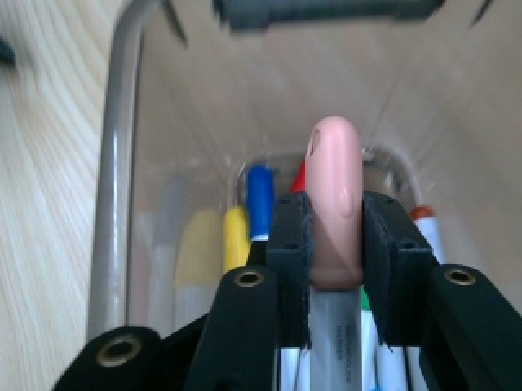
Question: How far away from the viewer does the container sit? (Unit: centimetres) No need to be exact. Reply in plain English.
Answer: 10 cm.

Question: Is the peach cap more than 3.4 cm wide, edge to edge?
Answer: no

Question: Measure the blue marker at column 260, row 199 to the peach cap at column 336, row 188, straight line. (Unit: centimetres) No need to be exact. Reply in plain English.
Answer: They're about 11 cm apart.

